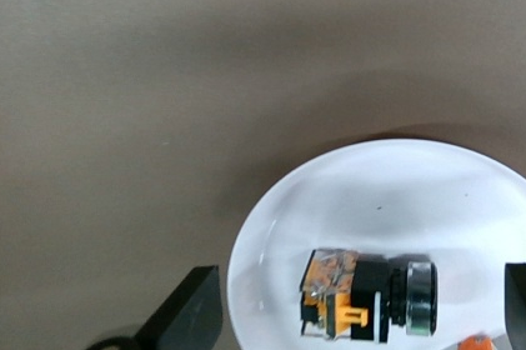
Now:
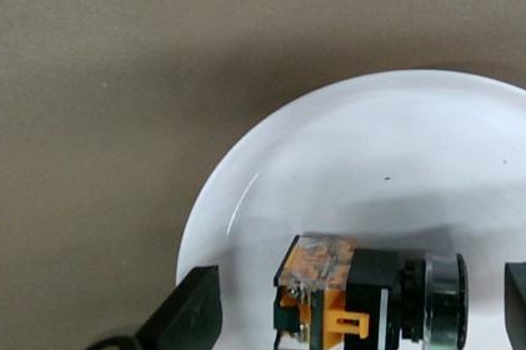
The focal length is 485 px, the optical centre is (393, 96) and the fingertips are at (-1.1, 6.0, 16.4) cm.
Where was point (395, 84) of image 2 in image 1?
[388, 144]
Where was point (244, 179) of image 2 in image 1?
[274, 211]
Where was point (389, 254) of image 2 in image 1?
[381, 265]
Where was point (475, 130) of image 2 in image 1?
[444, 174]
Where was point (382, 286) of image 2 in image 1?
[376, 290]
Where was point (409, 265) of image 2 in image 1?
[396, 272]
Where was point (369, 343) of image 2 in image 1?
[367, 328]
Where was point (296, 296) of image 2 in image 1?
[315, 298]
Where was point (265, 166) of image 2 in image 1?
[290, 200]
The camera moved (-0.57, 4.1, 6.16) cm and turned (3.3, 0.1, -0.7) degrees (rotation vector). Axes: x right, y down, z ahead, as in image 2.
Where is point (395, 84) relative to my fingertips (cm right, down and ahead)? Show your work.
Same point in image 1: (388, 144)
Lens distortion: small
Without the rotation = (388, 144) rotated by (-3.3, -0.1, 0.7) degrees = (386, 172)
Shift in y = 172 - 84 = 88 px
Pixels from centre = 172 - 96 = 76 px
Depth = (focal length * move down - pixels from centre * move ahead) / shift = (485 * 4.1 - 76 * 6.16) / 88 = (1988.5 - 468.16) / 88 = 1520.34 / 88 = 17.3 cm
Right of the camera = (x - centre x) * depth / focal length = (395 - 393) * 17.3 / 485 = 0.1 cm
Down from the camera = (y - centre y) * depth / focal length = (84 - 96) * 17.3 / 485 = -0.4 cm
From the fingertips = (right, down, depth) - fingertips = (0.1, -0.4, 17.3) - (-1.1, 6.0, 16.4) = (1.2, -6.4, 0.9) cm
Would the fingertips close on that exact spot? no
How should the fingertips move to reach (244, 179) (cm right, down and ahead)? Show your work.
Same point in image 1: (274, 211)
Lens distortion: small
Without the rotation = (274, 211) rotated by (-3.3, -0.1, 0.7) degrees = (270, 240)
Shift in y = 240 - 179 = 61 px
Pixels from centre = 240 - 96 = 144 px
Depth = (focal length * move down - pixels from centre * move ahead) / shift = (485 * 4.1 - 144 * 6.16) / 61 = (1988.5 - 887.04) / 61 = 1101.46 / 61 = 18.1 cm
Right of the camera = (x - centre x) * depth / focal length = (244 - 393) * 18.1 / 485 = -5.6 cm
Down from the camera = (y - centre y) * depth / focal length = (179 - 96) * 18.1 / 485 = 3.1 cm
From the fingertips = (right, down, depth) - fingertips = (-5.6, 3.1, 18.1) - (-1.1, 6.0, 16.4) = (-4.5, -2.9, 1.7) cm
Would the fingertips close on that exact spot? no
